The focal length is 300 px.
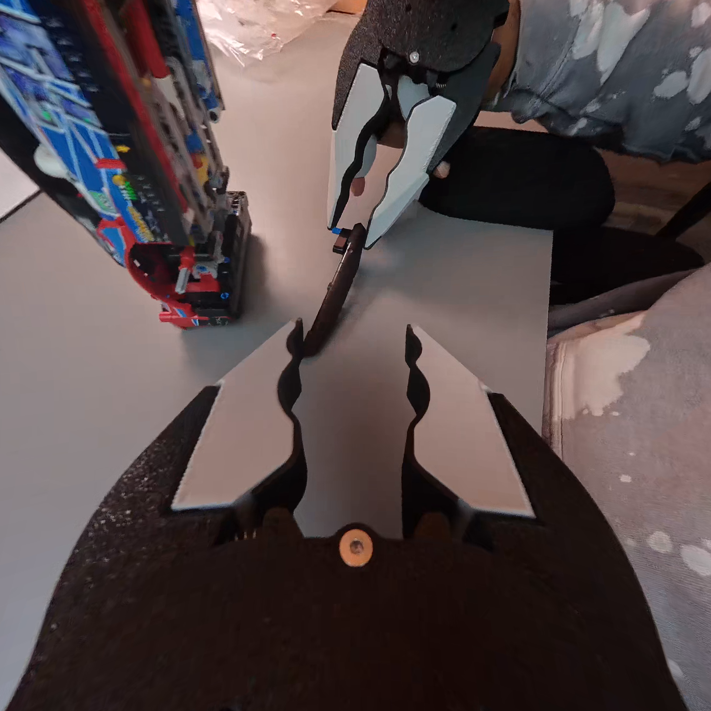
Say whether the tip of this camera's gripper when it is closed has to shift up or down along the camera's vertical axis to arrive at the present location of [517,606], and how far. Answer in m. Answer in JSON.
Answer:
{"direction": "down", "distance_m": 0.052}

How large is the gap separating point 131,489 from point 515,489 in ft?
0.274

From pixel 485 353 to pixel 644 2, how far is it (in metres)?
0.268

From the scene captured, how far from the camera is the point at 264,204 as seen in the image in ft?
0.939

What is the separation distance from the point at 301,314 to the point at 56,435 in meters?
0.173

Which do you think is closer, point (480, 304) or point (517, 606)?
point (517, 606)

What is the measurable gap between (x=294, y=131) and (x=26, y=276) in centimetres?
29.4

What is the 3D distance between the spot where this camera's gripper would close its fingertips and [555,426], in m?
0.138

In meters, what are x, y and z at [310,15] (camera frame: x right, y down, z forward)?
(-0.061, -0.461, 0.405)

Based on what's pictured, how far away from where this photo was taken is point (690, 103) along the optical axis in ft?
0.775

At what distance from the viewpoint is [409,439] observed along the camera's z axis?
77mm

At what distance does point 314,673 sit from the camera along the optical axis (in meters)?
0.039

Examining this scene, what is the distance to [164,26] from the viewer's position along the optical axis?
0.139 m

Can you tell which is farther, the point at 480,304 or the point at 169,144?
the point at 480,304

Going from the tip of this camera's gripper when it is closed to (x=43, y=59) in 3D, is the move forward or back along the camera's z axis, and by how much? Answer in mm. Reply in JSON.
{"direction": "back", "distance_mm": 62}

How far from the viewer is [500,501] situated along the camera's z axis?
0.063m

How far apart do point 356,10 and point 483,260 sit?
1.777ft

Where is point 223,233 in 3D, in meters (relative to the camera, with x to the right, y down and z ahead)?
(-0.094, -0.088, 0.213)

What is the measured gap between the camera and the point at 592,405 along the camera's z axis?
172mm

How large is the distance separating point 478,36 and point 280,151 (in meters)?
0.220

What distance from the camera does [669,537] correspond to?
125 millimetres

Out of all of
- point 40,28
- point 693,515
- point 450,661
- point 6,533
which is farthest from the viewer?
point 6,533

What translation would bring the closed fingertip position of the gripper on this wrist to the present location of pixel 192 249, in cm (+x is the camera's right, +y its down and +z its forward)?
(-9.6, -4.8, 2.2)

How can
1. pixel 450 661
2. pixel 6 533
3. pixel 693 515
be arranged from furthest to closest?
pixel 6 533, pixel 693 515, pixel 450 661

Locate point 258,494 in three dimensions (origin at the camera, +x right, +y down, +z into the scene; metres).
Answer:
(-0.021, 0.030, 0.064)

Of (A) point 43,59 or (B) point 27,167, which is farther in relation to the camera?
(B) point 27,167

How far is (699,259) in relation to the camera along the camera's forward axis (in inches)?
13.61
